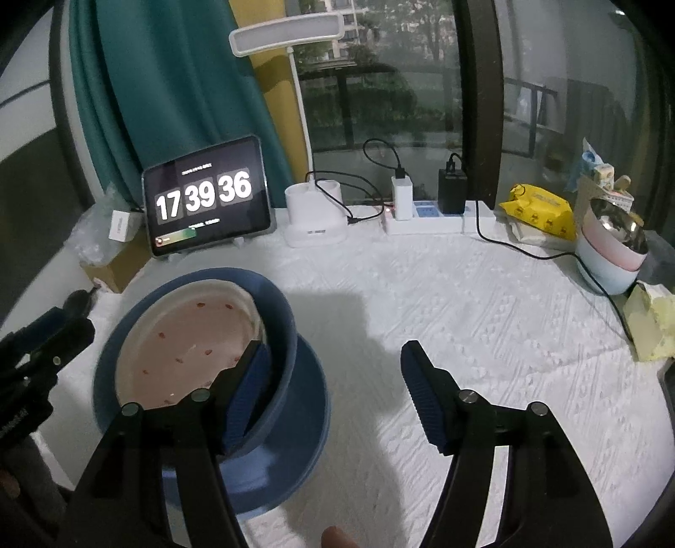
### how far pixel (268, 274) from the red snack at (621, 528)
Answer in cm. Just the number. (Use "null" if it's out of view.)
null

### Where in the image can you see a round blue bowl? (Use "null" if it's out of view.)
(279, 337)

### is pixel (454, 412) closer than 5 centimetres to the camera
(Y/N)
N

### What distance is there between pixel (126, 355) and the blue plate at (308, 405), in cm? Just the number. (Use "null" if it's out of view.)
14.2

